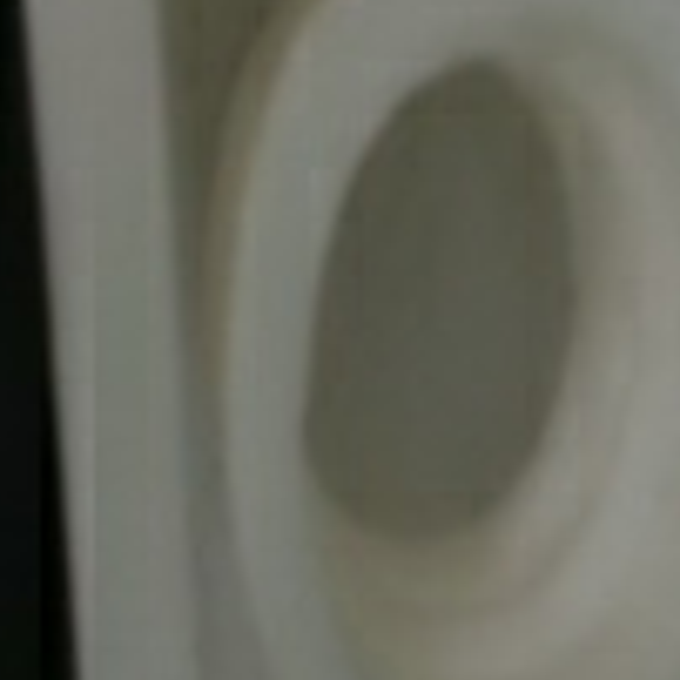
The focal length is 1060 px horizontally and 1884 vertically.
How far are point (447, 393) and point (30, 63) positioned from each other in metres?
0.037

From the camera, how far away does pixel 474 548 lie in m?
0.091

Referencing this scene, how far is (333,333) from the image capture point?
0.088 meters

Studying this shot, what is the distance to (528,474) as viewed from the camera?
92 mm

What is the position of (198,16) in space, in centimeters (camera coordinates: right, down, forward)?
(-1.1, -1.4, 8.4)

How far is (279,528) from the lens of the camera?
2.72 inches

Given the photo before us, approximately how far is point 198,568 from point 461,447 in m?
0.023

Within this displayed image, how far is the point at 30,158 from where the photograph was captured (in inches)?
3.30

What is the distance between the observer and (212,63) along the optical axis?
0.085 m

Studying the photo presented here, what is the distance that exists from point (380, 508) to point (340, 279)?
1.2 cm

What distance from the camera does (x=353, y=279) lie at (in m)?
0.088

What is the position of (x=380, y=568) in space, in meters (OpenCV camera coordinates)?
(0.003, 0.011, 0.089)

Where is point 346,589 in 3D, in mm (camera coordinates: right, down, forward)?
(1, 12, 87)

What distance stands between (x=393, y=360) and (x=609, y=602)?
0.021m

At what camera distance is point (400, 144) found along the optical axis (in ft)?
0.287

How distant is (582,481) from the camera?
3.55 inches

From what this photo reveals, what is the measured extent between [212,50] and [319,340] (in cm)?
1.6
